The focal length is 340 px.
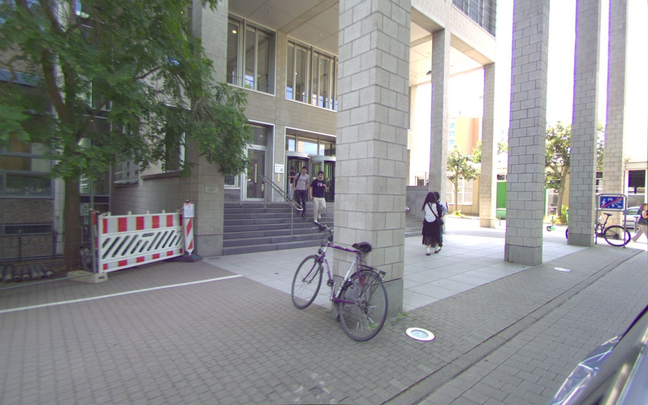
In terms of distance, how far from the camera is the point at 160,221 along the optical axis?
7002 millimetres

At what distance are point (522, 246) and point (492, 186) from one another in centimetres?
1211

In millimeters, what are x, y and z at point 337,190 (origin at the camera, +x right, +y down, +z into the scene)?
(223, -100, 4246)

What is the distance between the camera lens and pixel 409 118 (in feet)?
13.9

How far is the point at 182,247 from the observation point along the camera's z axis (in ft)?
24.9

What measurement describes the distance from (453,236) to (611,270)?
259 inches

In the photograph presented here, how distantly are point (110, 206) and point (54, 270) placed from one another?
11865 millimetres

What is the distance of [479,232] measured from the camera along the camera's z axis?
1496 centimetres

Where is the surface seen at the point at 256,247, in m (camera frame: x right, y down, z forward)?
(-1.69, 1.26, 8.96)

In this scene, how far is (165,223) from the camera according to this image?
7.11 meters

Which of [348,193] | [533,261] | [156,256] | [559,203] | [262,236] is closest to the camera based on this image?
[348,193]

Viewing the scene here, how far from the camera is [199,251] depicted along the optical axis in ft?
26.1

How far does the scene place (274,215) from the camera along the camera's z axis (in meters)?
11.2

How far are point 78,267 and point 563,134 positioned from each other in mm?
30211

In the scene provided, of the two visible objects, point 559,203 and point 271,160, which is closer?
point 271,160

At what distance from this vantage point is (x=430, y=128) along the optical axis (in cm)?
1540

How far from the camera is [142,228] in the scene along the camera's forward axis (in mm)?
6552

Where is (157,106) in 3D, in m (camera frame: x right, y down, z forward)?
(-2.59, -1.42, 5.35)

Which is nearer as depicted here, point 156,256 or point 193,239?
point 156,256

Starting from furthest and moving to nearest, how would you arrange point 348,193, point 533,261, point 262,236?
point 262,236 > point 533,261 > point 348,193

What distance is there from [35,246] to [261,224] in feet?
24.1

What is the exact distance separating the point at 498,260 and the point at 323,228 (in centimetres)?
554

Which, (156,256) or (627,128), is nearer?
(156,256)
